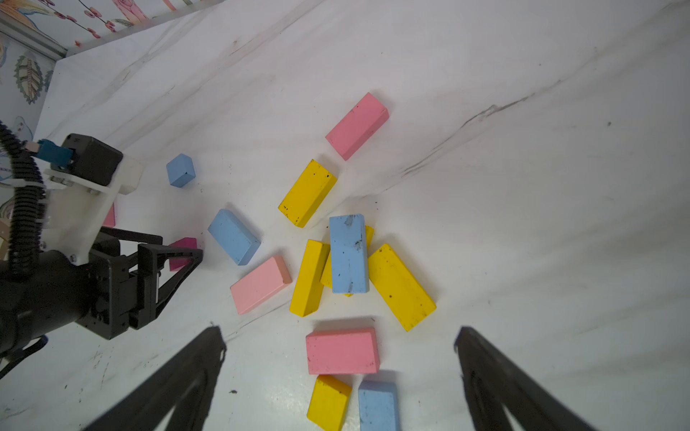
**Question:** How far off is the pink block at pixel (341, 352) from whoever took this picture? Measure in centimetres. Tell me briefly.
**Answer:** 20.3cm.

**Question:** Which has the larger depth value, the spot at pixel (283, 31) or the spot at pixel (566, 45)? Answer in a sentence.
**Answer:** The spot at pixel (283, 31) is the more distant one.

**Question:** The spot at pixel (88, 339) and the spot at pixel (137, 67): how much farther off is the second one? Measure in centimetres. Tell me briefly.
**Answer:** About 8.6cm further away.

